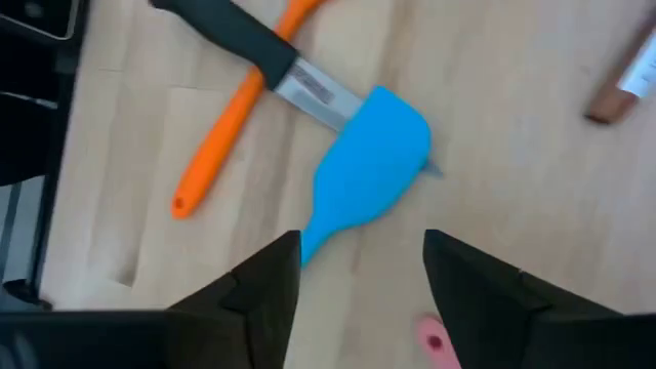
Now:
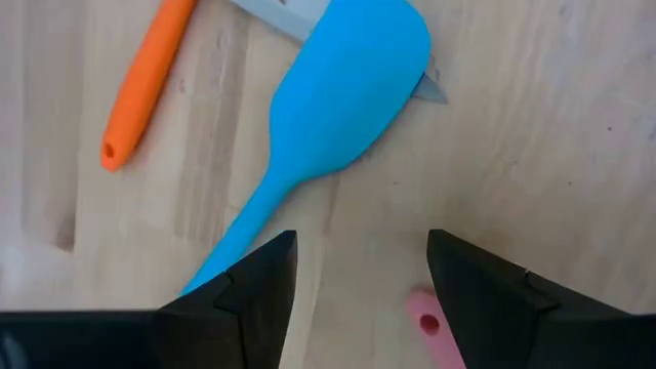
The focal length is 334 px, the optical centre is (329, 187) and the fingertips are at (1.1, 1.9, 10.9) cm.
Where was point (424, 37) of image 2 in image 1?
[426, 131]
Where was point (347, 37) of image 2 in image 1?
[374, 131]
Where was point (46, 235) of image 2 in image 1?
[108, 271]
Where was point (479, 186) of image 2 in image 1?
[469, 236]
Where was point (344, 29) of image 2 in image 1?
[372, 125]
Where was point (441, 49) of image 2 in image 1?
[438, 140]
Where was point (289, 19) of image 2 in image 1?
[330, 115]
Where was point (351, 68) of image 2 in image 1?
[376, 152]
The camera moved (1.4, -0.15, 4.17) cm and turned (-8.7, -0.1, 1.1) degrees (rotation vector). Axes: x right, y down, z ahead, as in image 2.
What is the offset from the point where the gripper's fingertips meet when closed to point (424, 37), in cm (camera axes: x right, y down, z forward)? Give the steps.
Match in image 1: (426, 131)
Lens distortion: small
Without the rotation = (426, 131) rotated by (8.7, 0.1, -1.1) degrees = (429, 75)
Disparity in y = 75 - 37 = 38 px
Pixels from centre = 75 - 187 = -112 px
Depth = (focal length * move down - pixels from centre * move ahead) / disparity = (334 * (-0.15) - (-112) * 4.17) / 38 = (-50.1 - (-467.04)) / 38 = 416.94 / 38 = 11.0 cm
Right of the camera = (x - centre x) * depth / focal length = (424 - 329) * 11.0 / 334 = 3.1 cm
Down from the camera = (y - centre y) * depth / focal length = (37 - 187) * 11.0 / 334 = -4.9 cm
Offset = (right, down, depth) - fingertips = (3.1, -4.9, 11.0) - (1.1, 1.9, 10.9) = (2.0, -6.8, 0.1) cm
Would closing now pinch that exact spot? no
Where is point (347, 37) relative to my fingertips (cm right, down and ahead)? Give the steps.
Match in image 1: (374, 131)
Lens distortion: small
Without the rotation = (374, 131) rotated by (8.7, 0.1, -1.1) degrees = (375, 76)
Disparity in y = 76 - 37 = 39 px
Pixels from centre = 76 - 187 = -111 px
Depth = (focal length * move down - pixels from centre * move ahead) / disparity = (334 * (-0.15) - (-111) * 4.17) / 39 = (-50.1 - (-462.87)) / 39 = 412.77 / 39 = 10.6 cm
Right of the camera = (x - centre x) * depth / focal length = (347 - 329) * 10.6 / 334 = 0.6 cm
Down from the camera = (y - centre y) * depth / focal length = (37 - 187) * 10.6 / 334 = -4.8 cm
Offset = (right, down, depth) - fingertips = (0.6, -4.8, 10.6) - (1.1, 1.9, 10.9) = (-0.5, -6.7, -0.3) cm
Would closing now pinch that exact spot? no
